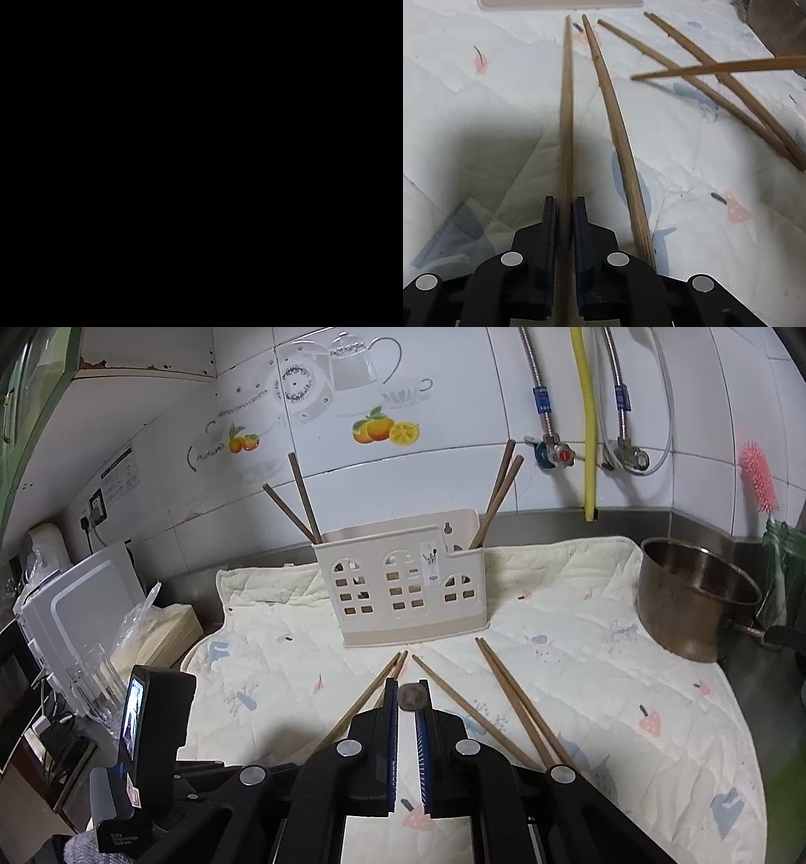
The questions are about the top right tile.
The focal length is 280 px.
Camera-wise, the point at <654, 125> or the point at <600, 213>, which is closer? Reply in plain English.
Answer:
The point at <600, 213> is closer to the camera.
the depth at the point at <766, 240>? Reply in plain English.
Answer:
It's about 0.162 m away.
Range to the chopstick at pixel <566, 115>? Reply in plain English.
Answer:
The chopstick at pixel <566, 115> sits about 0.164 m away.
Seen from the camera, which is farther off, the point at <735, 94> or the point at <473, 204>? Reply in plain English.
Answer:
The point at <735, 94> is further.
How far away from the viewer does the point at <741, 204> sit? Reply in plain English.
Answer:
Around 0.171 m.
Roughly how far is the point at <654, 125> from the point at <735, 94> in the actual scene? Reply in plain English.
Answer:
About 0.115 m.
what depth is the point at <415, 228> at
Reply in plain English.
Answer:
I'd estimate 0.104 m.
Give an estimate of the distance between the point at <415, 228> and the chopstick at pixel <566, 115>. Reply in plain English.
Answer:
Just about 0.107 m.
